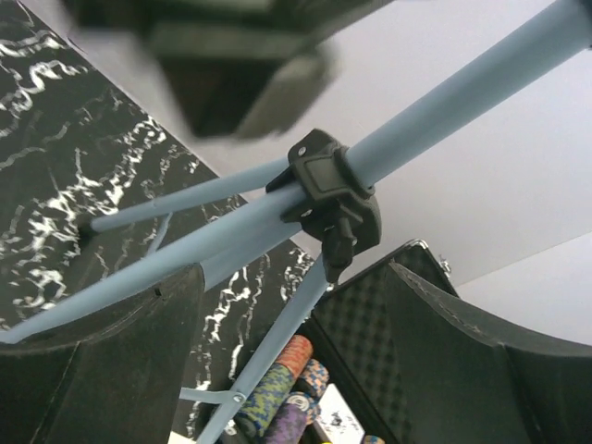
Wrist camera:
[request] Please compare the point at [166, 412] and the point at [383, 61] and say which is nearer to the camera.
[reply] The point at [166, 412], I think.
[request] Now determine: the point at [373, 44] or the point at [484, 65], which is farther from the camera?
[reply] The point at [373, 44] is the more distant one.
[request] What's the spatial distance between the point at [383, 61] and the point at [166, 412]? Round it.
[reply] It comes to 0.52 m.
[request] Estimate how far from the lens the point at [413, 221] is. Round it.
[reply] The camera is 0.68 m from the point at [413, 221].
